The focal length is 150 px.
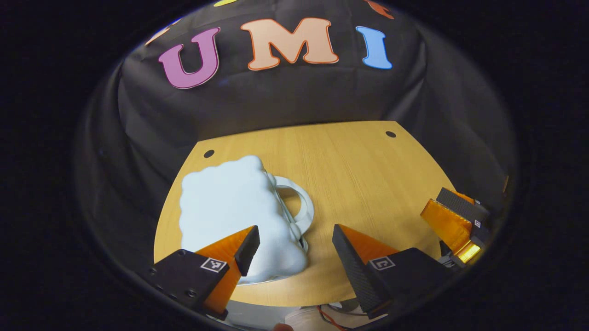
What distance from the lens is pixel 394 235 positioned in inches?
11.41

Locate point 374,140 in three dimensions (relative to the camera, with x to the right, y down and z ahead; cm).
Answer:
(34.4, -13.7, 55.7)

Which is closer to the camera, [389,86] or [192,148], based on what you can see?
[389,86]

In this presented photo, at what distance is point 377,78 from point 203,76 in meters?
0.726

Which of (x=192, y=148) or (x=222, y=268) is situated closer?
(x=222, y=268)

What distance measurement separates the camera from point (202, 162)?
0.558 metres

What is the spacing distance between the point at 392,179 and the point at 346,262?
17.20 inches

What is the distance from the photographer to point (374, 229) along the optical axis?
31.3 cm

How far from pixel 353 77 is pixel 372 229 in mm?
616

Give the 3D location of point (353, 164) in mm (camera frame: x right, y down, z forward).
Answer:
(202, -16, 477)

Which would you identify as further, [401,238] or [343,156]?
[343,156]

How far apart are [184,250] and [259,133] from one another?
0.655 metres

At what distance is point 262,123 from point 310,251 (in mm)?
584

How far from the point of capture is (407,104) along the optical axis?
0.535 meters

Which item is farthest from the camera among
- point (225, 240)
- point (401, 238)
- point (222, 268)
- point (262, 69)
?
point (262, 69)

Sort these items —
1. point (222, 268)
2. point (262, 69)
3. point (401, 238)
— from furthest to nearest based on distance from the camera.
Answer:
point (262, 69), point (401, 238), point (222, 268)

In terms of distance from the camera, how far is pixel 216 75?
1.312 feet

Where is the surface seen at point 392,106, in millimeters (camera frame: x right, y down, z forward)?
(504, -362, 568)

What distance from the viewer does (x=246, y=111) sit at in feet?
1.866

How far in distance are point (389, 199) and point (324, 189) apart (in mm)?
207

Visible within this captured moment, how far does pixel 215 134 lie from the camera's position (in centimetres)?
63.9

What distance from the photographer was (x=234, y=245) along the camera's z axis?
100 millimetres

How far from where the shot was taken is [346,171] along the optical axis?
0.461 m
